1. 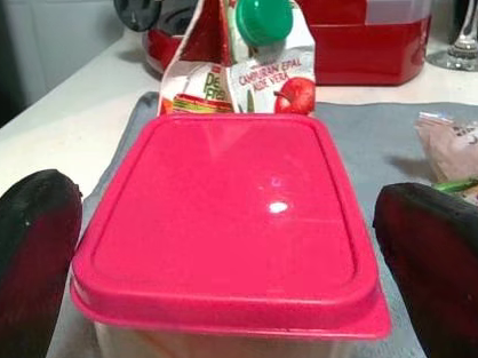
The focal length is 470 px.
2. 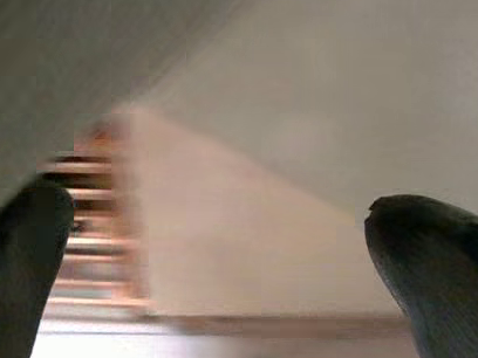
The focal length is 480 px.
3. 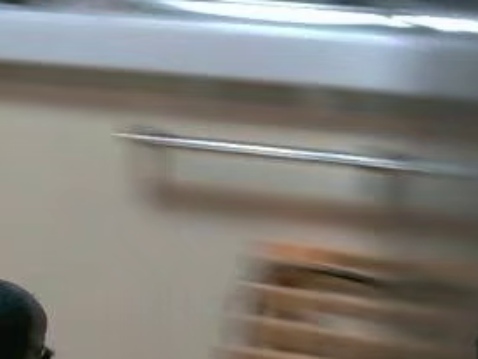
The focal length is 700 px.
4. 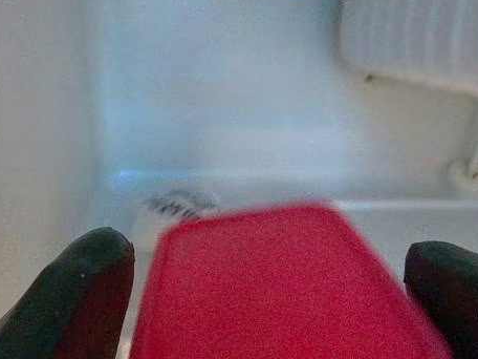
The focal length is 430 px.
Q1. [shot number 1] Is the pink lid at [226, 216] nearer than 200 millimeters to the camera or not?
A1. yes

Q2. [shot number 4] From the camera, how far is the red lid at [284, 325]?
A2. 82 millimeters

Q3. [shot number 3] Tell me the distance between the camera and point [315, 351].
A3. 452 millimeters

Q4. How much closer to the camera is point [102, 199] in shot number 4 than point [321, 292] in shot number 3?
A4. 235 millimeters

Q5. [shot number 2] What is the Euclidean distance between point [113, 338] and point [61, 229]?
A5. 712 millimeters

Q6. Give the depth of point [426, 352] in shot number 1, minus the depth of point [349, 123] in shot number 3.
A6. -425 millimeters

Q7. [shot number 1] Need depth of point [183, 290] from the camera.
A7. 91 millimeters

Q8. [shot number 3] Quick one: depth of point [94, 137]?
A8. 561 millimeters

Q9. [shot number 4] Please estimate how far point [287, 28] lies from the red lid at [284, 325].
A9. 217 millimeters

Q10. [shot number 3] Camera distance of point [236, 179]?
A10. 548 millimeters

